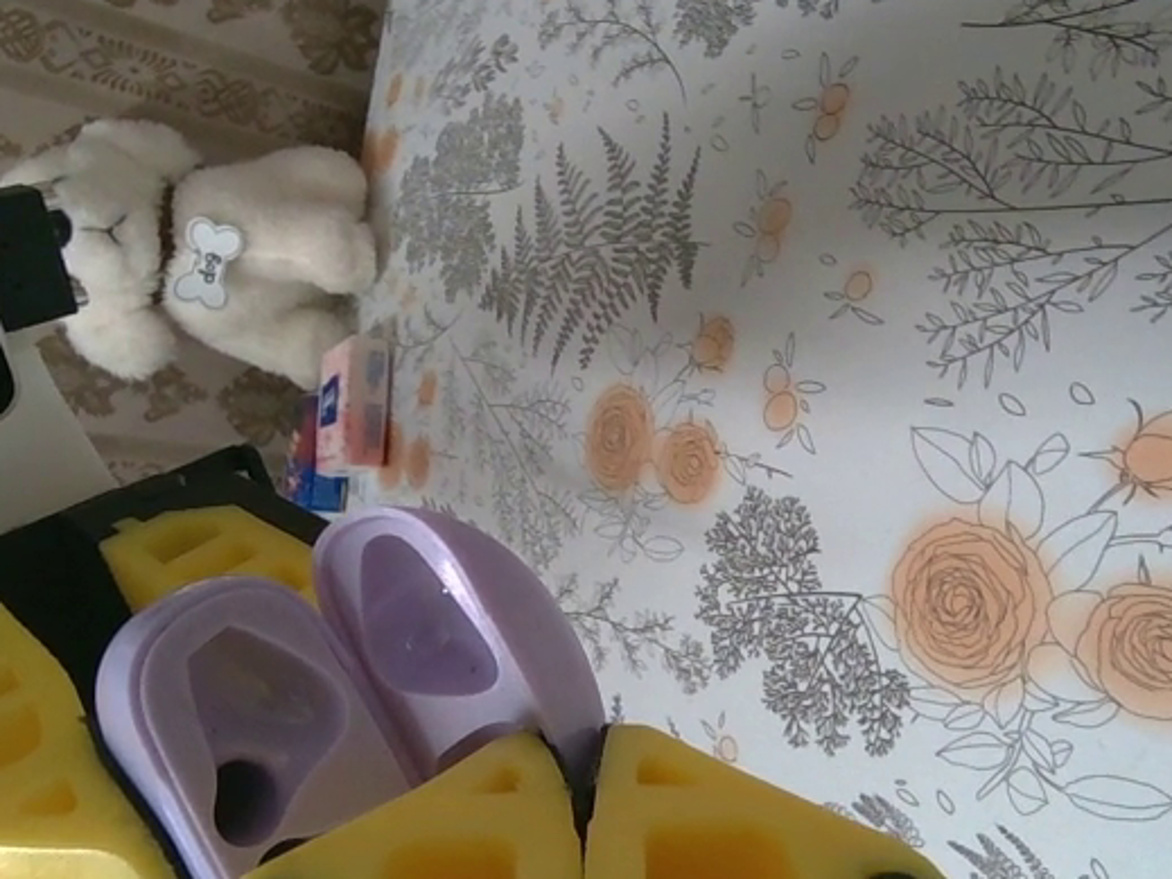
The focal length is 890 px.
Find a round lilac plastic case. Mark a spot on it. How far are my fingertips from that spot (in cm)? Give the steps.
Where the fingertips would meet: at (582, 776), depth ≈ 9.3 cm
Round lilac plastic case: at (260, 717), depth ≈ 9.0 cm
Forward = object depth - fingertip depth = 9.0 - 9.3 = -0.3 cm
Right of the fingertips ≈ -3.3 cm
Down from the fingertips ≈ -0.7 cm
Total distance = √(forward² + right² + down²) = √((-0.3)² + (-3.3)² + (-0.7)²) = 3.4 cm
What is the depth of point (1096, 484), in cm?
18.4
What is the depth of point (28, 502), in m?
0.15
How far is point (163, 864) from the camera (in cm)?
8.4
